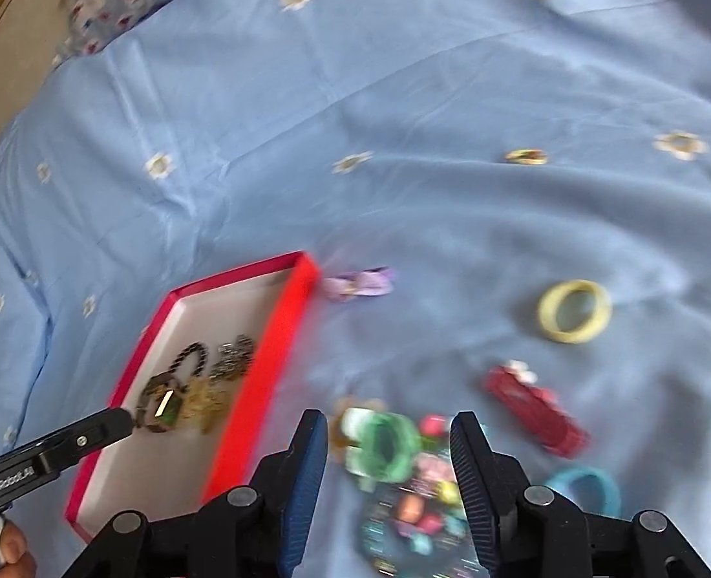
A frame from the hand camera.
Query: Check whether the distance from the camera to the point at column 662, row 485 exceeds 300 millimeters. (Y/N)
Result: N
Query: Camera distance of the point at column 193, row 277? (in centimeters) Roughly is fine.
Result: 49
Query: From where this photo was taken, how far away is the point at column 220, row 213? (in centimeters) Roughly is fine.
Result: 54
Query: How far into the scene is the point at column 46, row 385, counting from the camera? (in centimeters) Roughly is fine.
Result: 61
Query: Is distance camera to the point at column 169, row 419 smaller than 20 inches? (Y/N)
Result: Y
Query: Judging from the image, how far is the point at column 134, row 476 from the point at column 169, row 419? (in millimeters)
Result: 68
